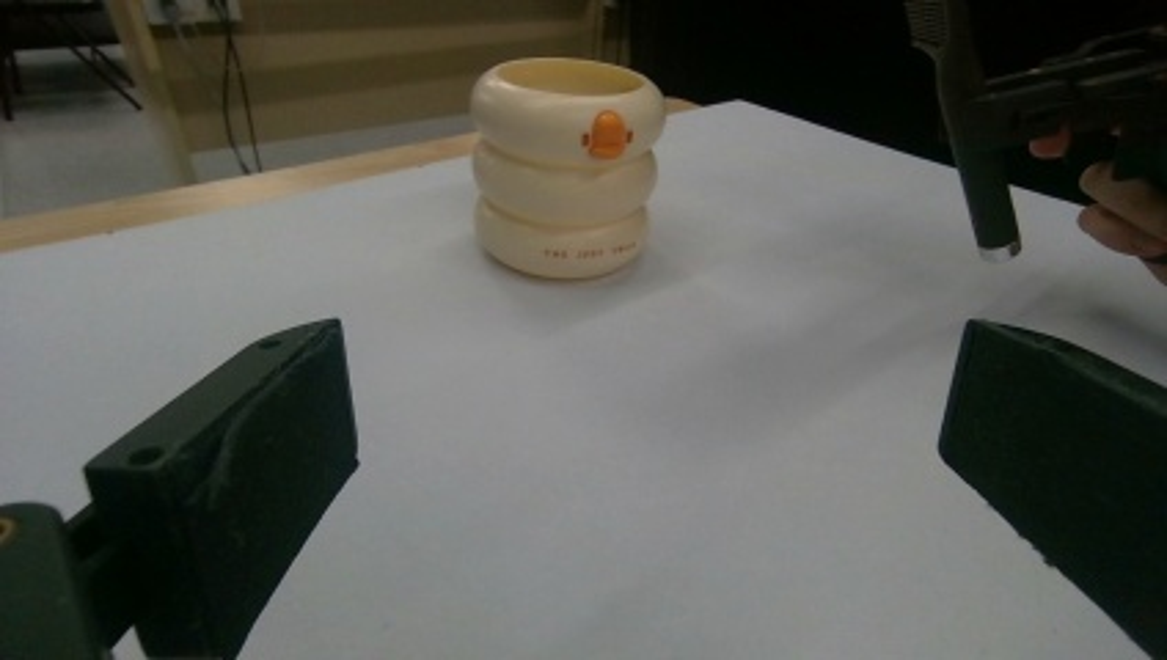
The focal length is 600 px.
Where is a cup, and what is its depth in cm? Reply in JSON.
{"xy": [565, 111], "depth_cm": 27.8}
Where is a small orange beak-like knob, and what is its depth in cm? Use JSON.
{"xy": [609, 136], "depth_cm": 28.1}
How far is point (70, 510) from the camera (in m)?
0.20
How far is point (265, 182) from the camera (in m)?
0.47
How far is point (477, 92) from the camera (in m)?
0.30
